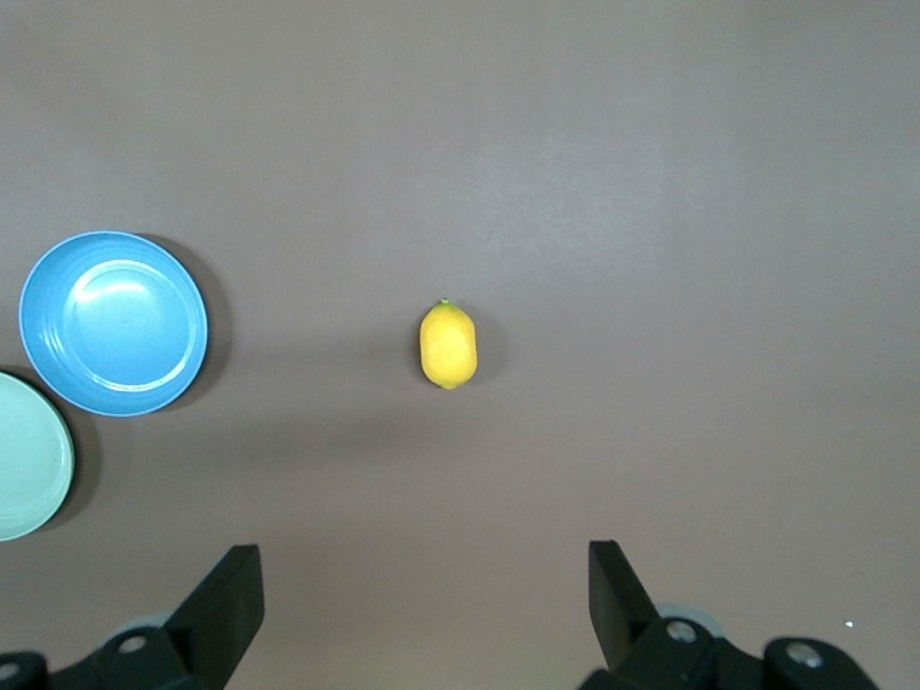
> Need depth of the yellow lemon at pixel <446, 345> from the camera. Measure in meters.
0.555 meters
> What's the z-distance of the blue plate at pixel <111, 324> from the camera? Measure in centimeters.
59.7 centimeters
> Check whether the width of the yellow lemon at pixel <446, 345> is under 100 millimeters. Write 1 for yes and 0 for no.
1
